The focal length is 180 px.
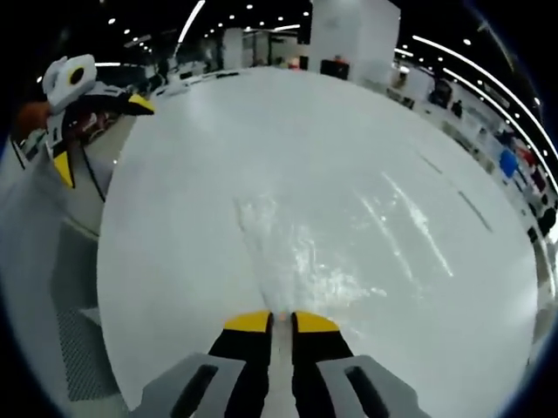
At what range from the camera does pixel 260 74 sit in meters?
0.80

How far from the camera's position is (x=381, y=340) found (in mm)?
109

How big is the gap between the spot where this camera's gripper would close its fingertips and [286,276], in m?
0.02

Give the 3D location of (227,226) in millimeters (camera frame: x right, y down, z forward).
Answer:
(-49, 6, 170)

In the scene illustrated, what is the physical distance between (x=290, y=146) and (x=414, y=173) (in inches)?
8.71

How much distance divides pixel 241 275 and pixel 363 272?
0.10 metres

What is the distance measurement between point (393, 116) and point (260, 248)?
2.111 ft

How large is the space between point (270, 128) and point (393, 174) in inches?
8.81

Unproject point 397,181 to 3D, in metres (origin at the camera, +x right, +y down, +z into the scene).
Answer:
(0.175, -0.059, 0.231)

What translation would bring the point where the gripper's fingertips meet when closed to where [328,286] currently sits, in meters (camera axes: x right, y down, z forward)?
(0.028, -0.002, 0.011)

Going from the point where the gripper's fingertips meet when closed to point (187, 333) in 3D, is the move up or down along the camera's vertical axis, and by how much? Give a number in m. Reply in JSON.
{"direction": "down", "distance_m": 0.031}

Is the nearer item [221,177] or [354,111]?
[221,177]

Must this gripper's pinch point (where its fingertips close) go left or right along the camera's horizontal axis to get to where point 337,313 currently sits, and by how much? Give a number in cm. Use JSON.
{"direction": "right", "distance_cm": 3.4}

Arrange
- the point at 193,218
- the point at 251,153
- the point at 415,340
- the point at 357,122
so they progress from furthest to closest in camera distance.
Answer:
the point at 357,122, the point at 251,153, the point at 193,218, the point at 415,340

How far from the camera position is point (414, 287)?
135 millimetres

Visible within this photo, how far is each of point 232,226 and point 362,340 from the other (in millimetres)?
152

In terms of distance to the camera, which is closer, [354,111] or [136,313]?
[136,313]

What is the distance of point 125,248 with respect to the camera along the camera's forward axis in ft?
0.47

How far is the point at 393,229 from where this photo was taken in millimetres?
177

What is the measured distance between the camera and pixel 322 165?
0.24 metres

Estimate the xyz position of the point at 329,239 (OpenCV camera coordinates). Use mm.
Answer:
(46, 17, 167)

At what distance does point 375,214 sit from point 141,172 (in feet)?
1.09

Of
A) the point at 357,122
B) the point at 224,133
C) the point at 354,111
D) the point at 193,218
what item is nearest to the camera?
the point at 193,218

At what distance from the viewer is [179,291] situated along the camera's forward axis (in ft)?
0.42

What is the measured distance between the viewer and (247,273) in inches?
5.65

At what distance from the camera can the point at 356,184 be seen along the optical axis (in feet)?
0.71

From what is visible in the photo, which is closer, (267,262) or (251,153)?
(267,262)
